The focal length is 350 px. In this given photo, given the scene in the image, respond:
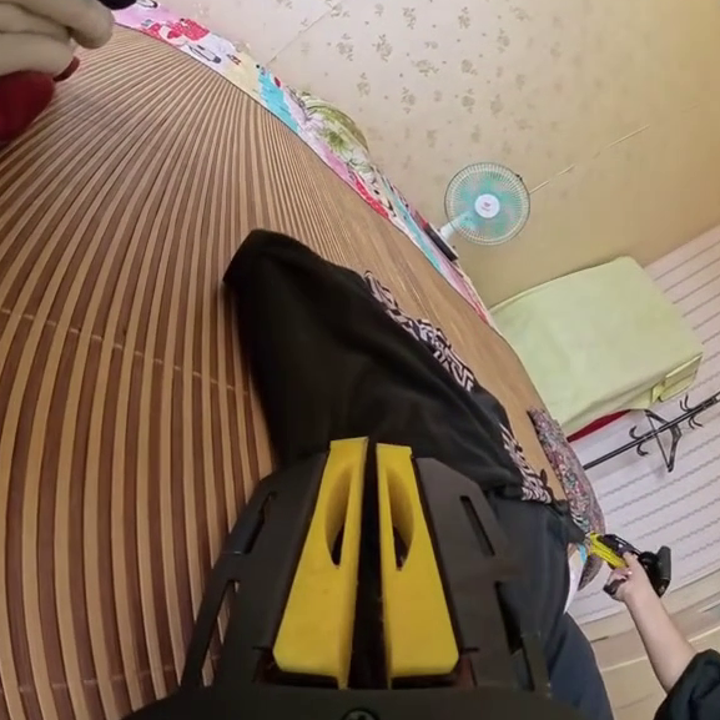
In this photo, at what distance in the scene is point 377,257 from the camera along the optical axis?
49.3cm

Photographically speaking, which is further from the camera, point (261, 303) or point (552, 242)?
point (552, 242)

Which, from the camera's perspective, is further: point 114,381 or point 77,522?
point 114,381

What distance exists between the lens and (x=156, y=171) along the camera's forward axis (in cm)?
18.9

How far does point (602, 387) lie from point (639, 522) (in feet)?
3.106

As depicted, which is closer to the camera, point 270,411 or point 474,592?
point 474,592

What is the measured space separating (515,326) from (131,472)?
233.5 centimetres

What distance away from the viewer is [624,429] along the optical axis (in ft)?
5.992

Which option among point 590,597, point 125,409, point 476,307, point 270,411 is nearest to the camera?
point 125,409

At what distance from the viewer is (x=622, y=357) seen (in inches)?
68.18

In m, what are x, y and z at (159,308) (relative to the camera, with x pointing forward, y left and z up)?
(0.129, 0.079, 0.024)

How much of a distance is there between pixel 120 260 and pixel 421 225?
146.5cm

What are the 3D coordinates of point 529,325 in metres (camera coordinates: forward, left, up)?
(2.103, -1.058, 0.260)

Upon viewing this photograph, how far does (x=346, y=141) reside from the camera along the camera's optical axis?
0.982m

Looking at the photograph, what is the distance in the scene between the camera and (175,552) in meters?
0.077

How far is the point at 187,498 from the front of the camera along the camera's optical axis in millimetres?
90

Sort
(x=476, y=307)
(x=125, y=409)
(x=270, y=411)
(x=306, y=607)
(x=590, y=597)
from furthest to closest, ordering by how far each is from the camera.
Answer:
(x=590, y=597), (x=476, y=307), (x=270, y=411), (x=125, y=409), (x=306, y=607)

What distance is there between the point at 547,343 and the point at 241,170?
2100 millimetres

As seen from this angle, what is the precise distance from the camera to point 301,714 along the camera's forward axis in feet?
0.114

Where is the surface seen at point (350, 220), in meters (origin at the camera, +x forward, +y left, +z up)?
(0.506, 0.015, 0.204)

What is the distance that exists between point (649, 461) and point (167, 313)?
256.7 centimetres

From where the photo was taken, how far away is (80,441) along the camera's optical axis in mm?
76

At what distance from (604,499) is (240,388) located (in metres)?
2.515
